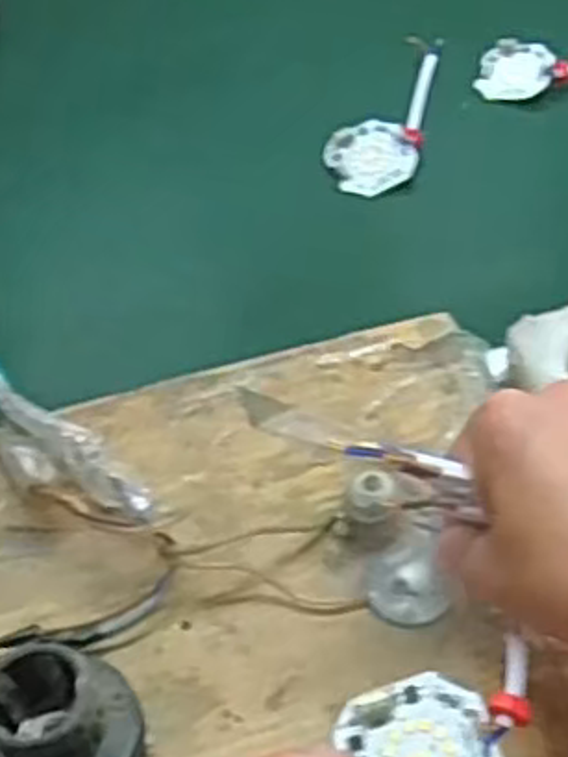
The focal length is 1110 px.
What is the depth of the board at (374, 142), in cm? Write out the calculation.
Edges: (442, 43), (333, 178)
Real span ≈ 11.0 cm
Span in pixels = √((442 - 333)² + (178 - 43)²) = 174 px
Distance from the camera = focal length · real span / span in pixels = 1110 · 11.0 / 174 = 70.2 cm
